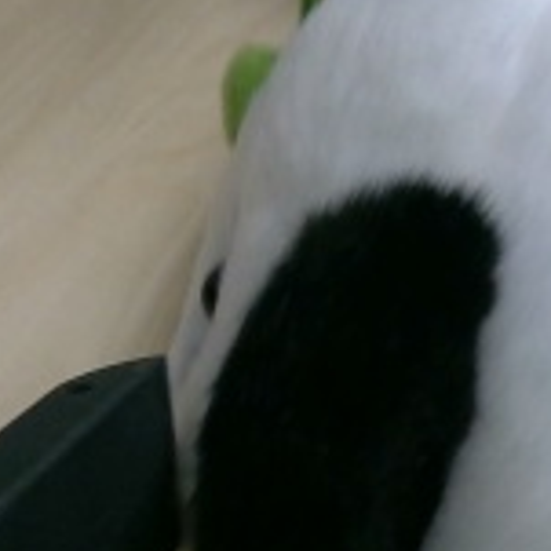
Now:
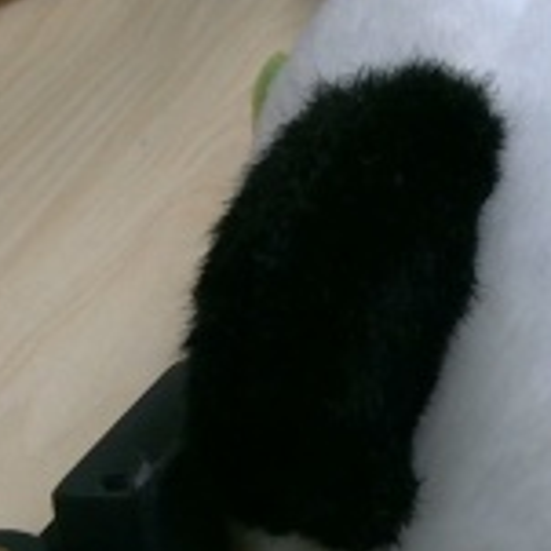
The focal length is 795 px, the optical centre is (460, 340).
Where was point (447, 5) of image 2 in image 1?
moved
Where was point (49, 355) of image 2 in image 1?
out of view
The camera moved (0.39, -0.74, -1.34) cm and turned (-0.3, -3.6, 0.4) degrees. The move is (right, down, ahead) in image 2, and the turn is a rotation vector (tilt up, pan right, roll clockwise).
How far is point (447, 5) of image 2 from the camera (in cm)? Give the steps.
Match in image 1: it moved, so can't triangulate
Estimated depth ≈ 7.3 cm
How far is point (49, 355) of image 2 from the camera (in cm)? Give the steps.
Match in image 1: out of view, so can't triangulate
Estimated depth ≈ 21.4 cm
